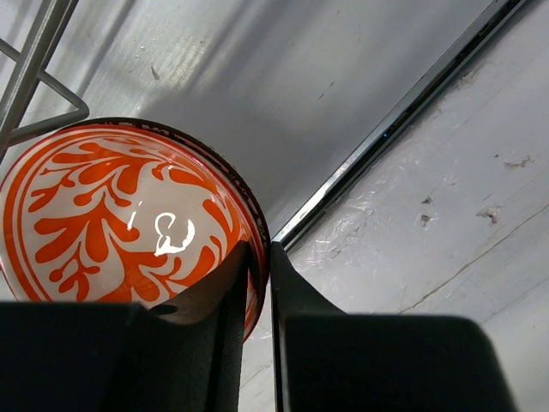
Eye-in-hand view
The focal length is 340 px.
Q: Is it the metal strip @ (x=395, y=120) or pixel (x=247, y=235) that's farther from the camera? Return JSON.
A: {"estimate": "metal strip @ (x=395, y=120)"}
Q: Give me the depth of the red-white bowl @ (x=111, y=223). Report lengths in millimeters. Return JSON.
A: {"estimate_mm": 157}
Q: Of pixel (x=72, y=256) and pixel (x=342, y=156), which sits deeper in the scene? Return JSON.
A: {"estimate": "pixel (x=342, y=156)"}
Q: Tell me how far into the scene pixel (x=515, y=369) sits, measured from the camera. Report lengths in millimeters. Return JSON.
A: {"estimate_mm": 253}
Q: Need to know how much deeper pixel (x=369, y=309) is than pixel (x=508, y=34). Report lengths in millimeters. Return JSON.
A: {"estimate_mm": 68}
